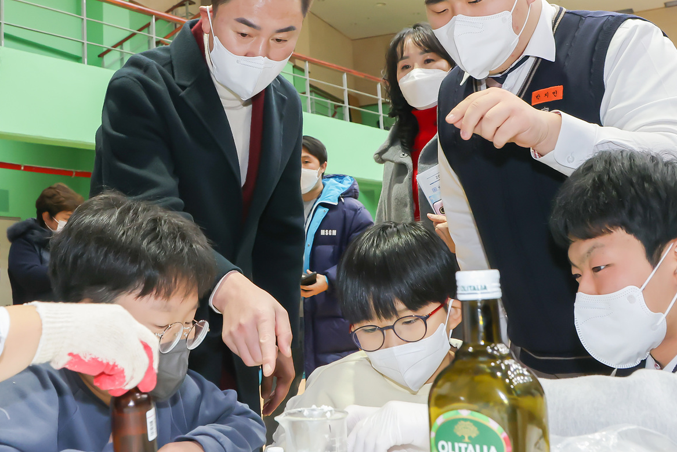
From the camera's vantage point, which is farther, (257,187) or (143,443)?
(257,187)

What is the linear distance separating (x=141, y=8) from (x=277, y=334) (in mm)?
5916

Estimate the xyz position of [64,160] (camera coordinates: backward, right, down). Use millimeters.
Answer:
(-8878, -3267, -784)

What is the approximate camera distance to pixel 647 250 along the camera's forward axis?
132cm

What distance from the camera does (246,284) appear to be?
1.52 m

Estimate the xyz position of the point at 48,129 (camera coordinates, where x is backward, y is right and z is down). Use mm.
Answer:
(-6058, -2369, -783)

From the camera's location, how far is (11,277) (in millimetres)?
4536

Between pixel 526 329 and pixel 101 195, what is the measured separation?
39.4 inches

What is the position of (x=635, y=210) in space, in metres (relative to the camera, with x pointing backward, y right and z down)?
(-1.32, 0.49, -0.03)

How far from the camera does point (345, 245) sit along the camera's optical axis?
12.3 ft

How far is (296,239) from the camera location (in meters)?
2.14

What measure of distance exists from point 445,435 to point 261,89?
139cm

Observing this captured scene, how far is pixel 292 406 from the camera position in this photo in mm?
1837

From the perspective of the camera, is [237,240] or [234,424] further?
[237,240]

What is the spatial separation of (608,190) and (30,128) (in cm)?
547

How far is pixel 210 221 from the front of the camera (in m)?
1.87

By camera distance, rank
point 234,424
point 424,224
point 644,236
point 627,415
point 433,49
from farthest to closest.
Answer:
point 433,49 > point 424,224 > point 234,424 > point 644,236 > point 627,415

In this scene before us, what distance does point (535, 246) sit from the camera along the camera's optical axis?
5.63 ft

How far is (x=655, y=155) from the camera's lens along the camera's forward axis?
1.36m

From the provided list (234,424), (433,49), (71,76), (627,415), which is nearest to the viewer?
(627,415)

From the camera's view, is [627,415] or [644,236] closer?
[627,415]

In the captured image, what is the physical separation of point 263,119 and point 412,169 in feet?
3.90

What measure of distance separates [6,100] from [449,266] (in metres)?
4.79
